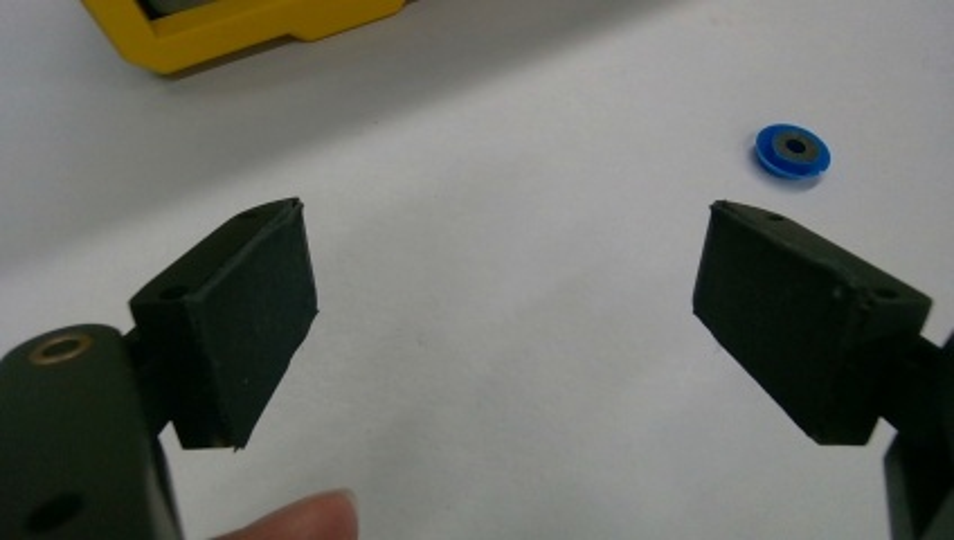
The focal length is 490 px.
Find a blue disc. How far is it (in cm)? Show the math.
Location: (793, 154)
Opposite edges: (757, 151), (829, 151)
Apparent size = 829 - 757 = 72 px
Physical size ≈ 3.0 cm
Depth = focal length × physical size / apparent size = 490 × 3.0 / 72 = 20.4 cm
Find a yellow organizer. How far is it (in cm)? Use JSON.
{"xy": [167, 43], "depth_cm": 20.9}
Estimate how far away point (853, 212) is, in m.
0.194
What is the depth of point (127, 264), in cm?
17.7
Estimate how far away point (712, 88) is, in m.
0.229
